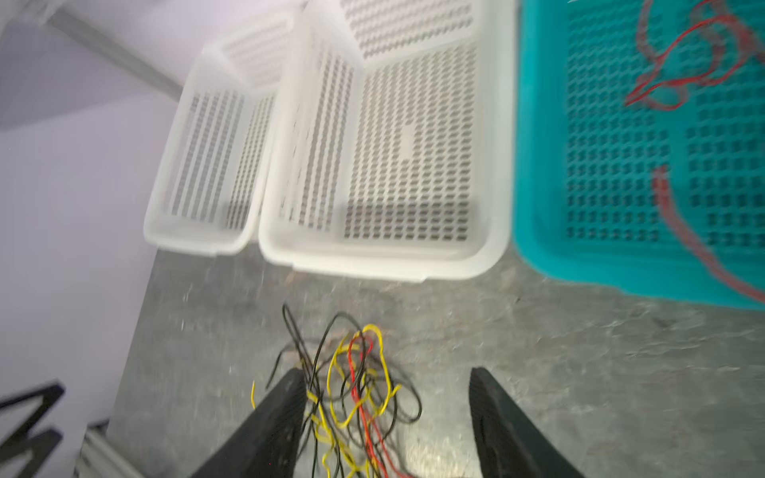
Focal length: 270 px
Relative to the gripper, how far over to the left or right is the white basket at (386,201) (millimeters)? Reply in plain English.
Roughly 4 mm to the right.
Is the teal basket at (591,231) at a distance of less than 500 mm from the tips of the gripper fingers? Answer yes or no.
yes
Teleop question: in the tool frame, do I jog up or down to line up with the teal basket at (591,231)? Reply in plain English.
It's down in the gripper's frame.
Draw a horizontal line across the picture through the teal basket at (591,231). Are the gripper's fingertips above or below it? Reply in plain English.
The gripper's fingertips appear below the teal basket at (591,231) in the picture.
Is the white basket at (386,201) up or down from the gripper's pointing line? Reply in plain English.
Move the gripper down.
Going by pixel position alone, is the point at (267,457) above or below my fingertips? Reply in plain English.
In the picture, the point at (267,457) is below the fingertips.
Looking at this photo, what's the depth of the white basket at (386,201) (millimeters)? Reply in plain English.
Depth: 358 mm.
